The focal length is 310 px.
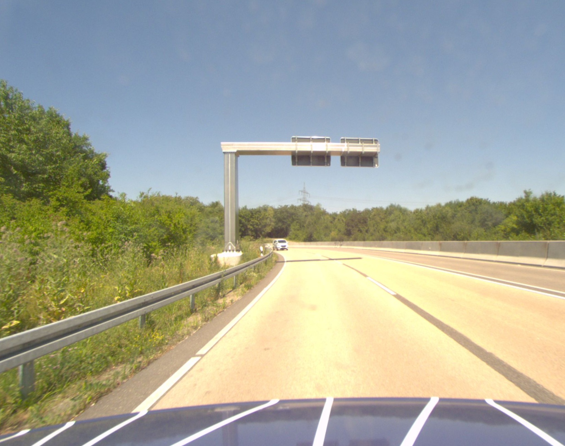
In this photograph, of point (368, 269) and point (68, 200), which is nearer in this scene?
point (368, 269)

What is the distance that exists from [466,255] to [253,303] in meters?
16.4

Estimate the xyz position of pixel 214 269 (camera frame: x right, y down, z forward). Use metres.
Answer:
(-3.02, 2.20, 15.18)

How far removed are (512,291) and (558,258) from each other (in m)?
6.36

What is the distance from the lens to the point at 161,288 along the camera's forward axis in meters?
9.60

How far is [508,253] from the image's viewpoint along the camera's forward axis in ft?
47.9

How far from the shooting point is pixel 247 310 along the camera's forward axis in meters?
7.77

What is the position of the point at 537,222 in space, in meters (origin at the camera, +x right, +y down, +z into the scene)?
(20.43, -0.12, 21.95)

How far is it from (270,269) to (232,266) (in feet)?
7.27

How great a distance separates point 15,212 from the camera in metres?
15.8

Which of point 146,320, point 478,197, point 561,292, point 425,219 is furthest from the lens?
point 425,219

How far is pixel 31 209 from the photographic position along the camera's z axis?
16.6 meters

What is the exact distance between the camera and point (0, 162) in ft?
55.6

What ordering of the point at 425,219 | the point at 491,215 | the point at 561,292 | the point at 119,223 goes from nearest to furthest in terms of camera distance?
1. the point at 561,292
2. the point at 119,223
3. the point at 491,215
4. the point at 425,219

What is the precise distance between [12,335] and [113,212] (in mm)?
14932

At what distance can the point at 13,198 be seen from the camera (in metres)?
17.0

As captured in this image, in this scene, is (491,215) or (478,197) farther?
(478,197)

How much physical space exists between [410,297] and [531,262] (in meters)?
9.45

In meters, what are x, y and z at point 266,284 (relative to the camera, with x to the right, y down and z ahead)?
(-0.52, 2.46, 12.39)

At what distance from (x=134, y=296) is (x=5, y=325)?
3.11 metres

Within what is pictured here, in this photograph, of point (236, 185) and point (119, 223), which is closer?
point (119, 223)

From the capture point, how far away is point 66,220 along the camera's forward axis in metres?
17.4

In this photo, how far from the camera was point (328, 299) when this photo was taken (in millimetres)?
8511
